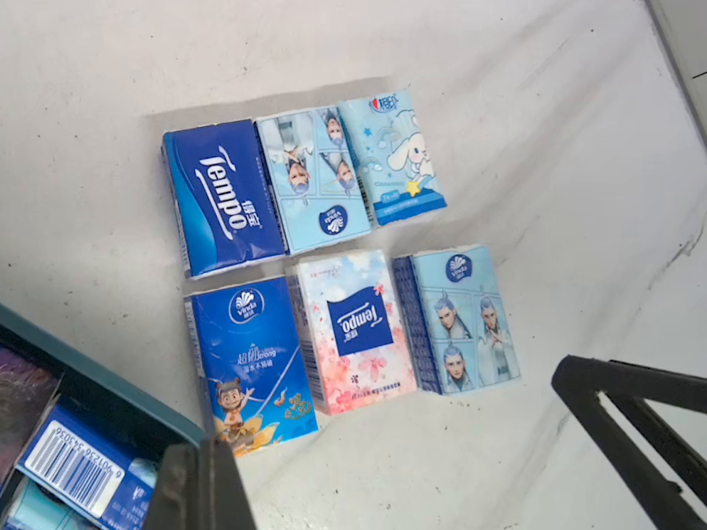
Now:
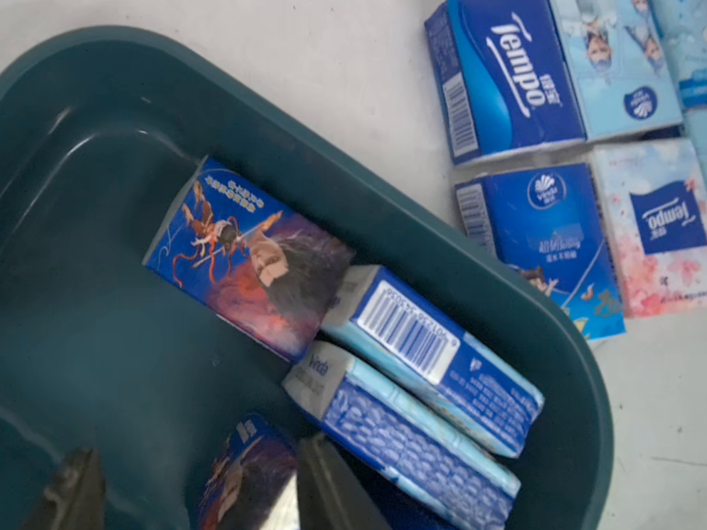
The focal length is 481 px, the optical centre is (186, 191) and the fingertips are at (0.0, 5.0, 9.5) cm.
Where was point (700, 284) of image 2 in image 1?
[386, 379]
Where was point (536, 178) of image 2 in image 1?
[237, 295]
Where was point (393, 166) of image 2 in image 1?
[130, 282]
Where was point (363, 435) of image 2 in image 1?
out of view
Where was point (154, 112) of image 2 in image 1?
out of view
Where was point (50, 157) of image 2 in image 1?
out of view
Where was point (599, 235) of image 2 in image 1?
[297, 342]
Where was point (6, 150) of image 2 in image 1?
out of view
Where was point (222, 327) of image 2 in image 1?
out of view
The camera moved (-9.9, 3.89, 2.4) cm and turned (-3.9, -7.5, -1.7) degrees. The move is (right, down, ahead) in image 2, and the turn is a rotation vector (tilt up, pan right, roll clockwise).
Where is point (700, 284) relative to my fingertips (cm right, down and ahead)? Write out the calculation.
In image 1: (386, 379)
Lens distortion: small
With the camera's turn undone = (386, 379) rotated by (3.9, 7.5, 1.7) degrees = (453, 360)
Parallax in x = 453 - 700 = -247 px
Pixels from centre = 453 - 186 = 267 px
Depth = (focal length · move right - pixels from centre · move ahead) / parallax = (481 · (-9.9) - 267 · 2.4) / (-247) = (-4761.9 - 640.8) / (-247) = -5402.7 / (-247) = 21.9 cm
Right of the camera ≈ 23.5 cm
Down from the camera ≈ 4.0 cm
From the fingertips = (right, down, depth) - fingertips = (23.5, 4.0, 21.9) - (0.0, 5.0, 9.5) = (23.5, -1.0, 12.4) cm
Between the fingers? no
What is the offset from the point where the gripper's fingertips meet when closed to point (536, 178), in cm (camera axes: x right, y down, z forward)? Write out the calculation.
In image 1: (237, 295)
Lens distortion: small
With the camera's turn undone = (237, 295) rotated by (3.9, 7.5, 1.7) degrees = (298, 265)
Parallax in x = 298 - 536 = -238 px
Pixels from centre = 298 - 186 = 112 px
Depth = (focal length · move right - pixels from centre · move ahead) / parallax = (481 · (-9.9) - 112 · 2.4) / (-238) = (-4761.9 - 268.8) / (-238) = -5030.7 / (-238) = 21.1 cm
Right of the camera = (x - centre x) · depth / focal length = (536 - 186) · 21.1 / 481 = 15.4 cm
Down from the camera = (y - centre y) · depth / focal length = (178 - 191) · 21.1 / 481 = -0.6 cm
From the fingertips = (right, down, depth) - fingertips = (15.4, -0.6, 21.1) - (0.0, 5.0, 9.5) = (15.4, -5.6, 11.6) cm
Between the fingers? no
